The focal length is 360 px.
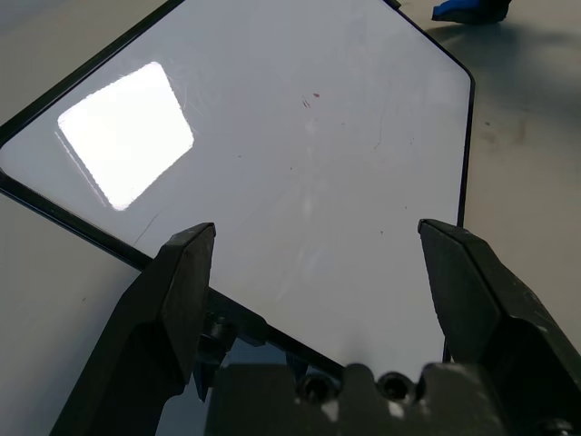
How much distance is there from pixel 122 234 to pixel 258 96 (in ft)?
0.182

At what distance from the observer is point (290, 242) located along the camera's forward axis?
0.088m

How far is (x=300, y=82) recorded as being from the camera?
0.375 ft

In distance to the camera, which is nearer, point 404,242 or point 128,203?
point 128,203

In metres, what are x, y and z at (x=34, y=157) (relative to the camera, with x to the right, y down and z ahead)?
(-0.047, -0.012, 0.066)

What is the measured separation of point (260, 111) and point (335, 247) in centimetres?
4.3

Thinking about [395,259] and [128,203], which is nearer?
[128,203]

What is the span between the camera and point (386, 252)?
0.341ft

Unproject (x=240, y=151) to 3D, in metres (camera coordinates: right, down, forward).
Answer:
(-0.013, -0.017, 0.091)

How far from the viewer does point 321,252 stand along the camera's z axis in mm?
92

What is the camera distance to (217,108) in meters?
0.092

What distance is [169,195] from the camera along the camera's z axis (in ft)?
0.251

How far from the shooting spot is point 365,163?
0.115 meters

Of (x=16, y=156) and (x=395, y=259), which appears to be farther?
(x=395, y=259)

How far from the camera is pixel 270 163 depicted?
0.094 meters

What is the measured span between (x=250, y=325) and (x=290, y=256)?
21mm

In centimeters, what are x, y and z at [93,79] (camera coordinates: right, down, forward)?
(-4.3, -3.1, 7.8)

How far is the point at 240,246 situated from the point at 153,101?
4.0 cm

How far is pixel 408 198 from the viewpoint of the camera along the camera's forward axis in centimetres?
12.0

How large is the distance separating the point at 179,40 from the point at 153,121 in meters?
0.028
